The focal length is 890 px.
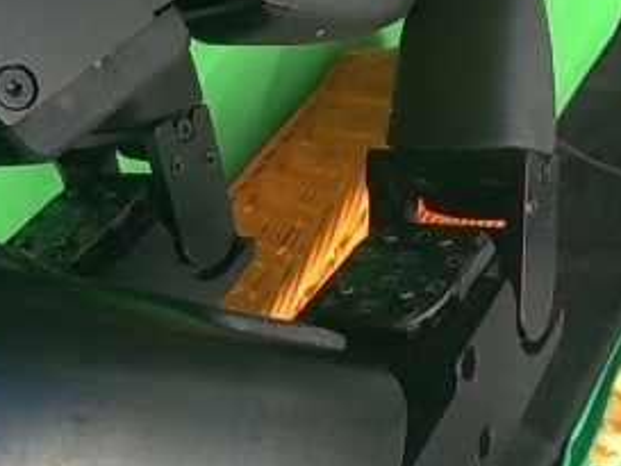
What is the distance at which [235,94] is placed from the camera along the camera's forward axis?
40.9 centimetres

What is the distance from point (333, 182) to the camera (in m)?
0.379

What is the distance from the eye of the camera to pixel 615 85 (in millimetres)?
1148

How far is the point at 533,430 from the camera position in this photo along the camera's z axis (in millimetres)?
923

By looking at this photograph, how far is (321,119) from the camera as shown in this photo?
425mm

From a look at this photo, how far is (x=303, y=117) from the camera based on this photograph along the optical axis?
43.7cm

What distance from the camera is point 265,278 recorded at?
0.358 metres

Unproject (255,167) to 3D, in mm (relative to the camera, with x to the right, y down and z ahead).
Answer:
(-25, -32, 426)

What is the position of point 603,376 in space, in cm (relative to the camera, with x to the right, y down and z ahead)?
(32.7, 16.0, 96.1)

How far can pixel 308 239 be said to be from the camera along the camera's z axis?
1.183 feet

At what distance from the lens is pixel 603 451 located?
0.996 metres
